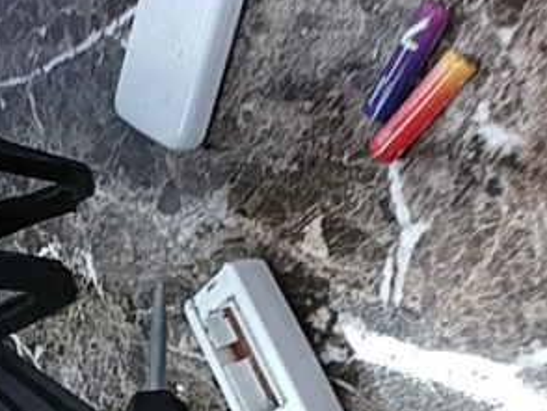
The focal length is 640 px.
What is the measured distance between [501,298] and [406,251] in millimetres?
37

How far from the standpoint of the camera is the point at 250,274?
0.24 metres

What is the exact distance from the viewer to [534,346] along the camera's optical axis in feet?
0.59

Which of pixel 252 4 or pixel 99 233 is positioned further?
pixel 99 233

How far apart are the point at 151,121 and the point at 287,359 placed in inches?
4.56

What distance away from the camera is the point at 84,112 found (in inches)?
13.18

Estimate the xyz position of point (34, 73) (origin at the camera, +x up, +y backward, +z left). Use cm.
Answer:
(8.5, -37.4, 14.7)

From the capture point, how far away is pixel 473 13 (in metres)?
0.19

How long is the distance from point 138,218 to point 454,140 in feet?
0.55

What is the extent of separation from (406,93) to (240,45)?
83mm

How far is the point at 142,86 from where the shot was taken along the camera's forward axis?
271 millimetres

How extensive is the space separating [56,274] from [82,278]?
0.16 metres

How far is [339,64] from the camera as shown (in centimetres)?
22.4

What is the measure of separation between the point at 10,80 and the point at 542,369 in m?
0.36

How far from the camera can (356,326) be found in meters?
0.22

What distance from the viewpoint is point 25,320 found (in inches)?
7.84

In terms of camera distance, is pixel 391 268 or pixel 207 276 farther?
pixel 207 276

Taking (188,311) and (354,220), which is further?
(188,311)

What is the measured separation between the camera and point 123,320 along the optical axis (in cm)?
31.8

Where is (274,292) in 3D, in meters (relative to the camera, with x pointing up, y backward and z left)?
(-0.033, -0.240, -0.001)

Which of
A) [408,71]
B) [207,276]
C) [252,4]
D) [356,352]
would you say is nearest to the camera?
[408,71]

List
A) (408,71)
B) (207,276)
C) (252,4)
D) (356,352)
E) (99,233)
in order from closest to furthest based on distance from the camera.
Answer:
1. (408,71)
2. (356,352)
3. (252,4)
4. (207,276)
5. (99,233)

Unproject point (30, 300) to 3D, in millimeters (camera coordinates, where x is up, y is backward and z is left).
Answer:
(-31, -196, 79)
